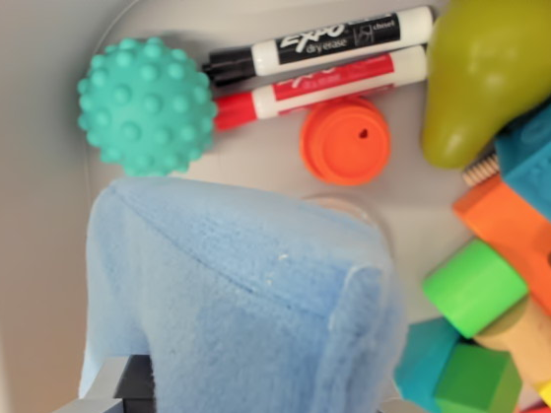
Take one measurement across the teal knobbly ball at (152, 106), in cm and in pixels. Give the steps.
Physical size ≈ 6.3 cm
Edges: (80, 109), (214, 104)
Size in the image = √((214 - 80)² + (109 - 104)²) = 134 px
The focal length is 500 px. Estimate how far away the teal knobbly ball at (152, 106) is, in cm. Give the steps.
Distance from the camera = focal length × physical size / size in the image = 500 × 6.3 / 134 = 23.5 cm
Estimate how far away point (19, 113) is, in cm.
21.5
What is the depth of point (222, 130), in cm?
28.6
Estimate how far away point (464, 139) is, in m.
0.258
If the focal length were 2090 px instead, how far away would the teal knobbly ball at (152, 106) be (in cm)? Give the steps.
Distance from the camera = focal length × physical size / size in the image = 2090 × 6.3 / 134 = 98.3 cm
